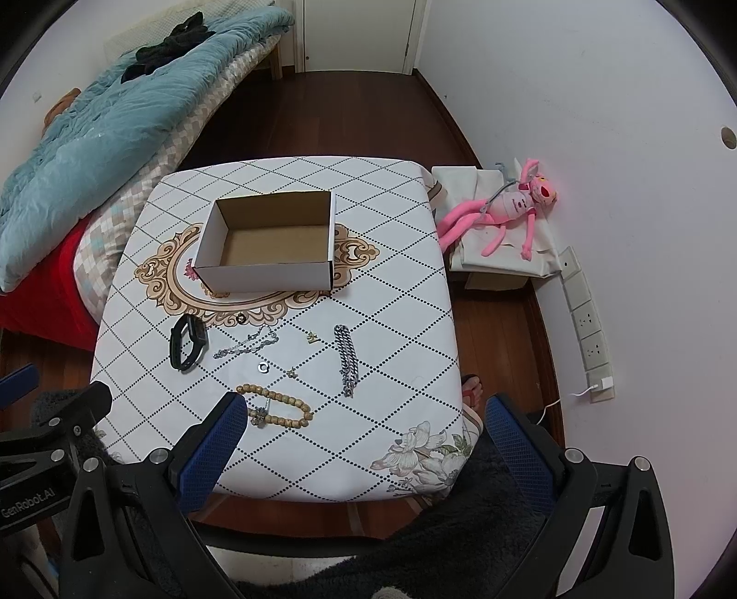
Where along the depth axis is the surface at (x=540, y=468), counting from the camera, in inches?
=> Maybe 2.5 inches.
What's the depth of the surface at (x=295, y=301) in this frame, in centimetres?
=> Approximately 36.1 centimetres.
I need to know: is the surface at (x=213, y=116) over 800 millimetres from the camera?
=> yes
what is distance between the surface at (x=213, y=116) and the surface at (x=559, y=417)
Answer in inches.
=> Best guess: 88.1 inches.
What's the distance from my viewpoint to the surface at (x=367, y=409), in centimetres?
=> 31.6 centimetres or so.
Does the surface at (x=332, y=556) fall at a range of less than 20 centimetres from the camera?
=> no
